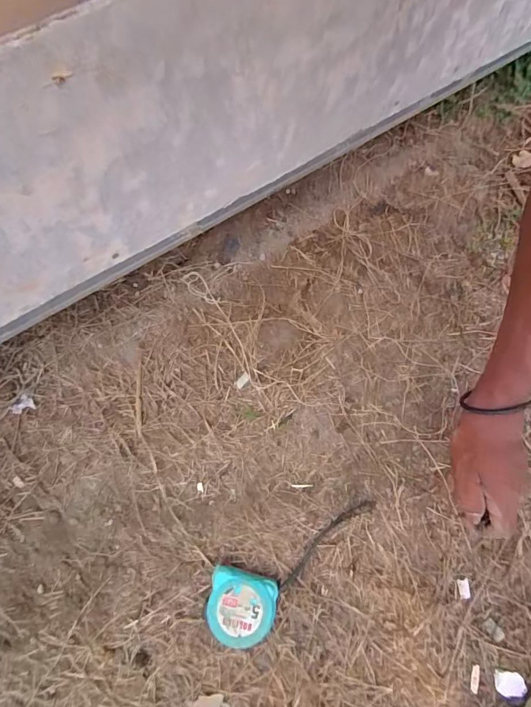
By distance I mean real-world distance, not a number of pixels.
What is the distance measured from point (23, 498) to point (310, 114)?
509 mm

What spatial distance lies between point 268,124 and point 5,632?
561mm

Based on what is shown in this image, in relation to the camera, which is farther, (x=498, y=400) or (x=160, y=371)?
(x=160, y=371)

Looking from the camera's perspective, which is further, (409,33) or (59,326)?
(59,326)

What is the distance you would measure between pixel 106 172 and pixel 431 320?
384 mm

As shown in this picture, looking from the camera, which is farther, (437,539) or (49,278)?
(437,539)

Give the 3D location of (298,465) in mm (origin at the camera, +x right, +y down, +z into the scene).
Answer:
(37, 124, 463)

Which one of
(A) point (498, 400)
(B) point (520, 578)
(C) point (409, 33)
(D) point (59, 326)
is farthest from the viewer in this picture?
(D) point (59, 326)

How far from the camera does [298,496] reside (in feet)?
1.48

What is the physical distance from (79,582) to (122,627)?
64mm

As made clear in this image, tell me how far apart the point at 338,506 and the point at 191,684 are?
0.734 ft

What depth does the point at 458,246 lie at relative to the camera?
20.98 inches

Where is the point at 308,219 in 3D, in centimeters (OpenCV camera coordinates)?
(5.6, -17.5, 54.0)

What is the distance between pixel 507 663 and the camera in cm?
41.5

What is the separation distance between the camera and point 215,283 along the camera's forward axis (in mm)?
513

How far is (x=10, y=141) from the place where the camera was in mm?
269

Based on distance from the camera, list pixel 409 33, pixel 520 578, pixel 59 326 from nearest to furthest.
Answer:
pixel 409 33 < pixel 520 578 < pixel 59 326

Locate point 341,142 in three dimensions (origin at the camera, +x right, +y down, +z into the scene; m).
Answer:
(0.089, -0.247, 0.485)

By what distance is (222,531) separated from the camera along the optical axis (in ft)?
1.48

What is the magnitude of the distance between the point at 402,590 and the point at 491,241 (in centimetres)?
43.4

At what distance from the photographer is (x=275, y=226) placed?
0.54 meters

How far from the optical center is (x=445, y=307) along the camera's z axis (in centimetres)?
50.9

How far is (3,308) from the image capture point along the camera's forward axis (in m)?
0.40
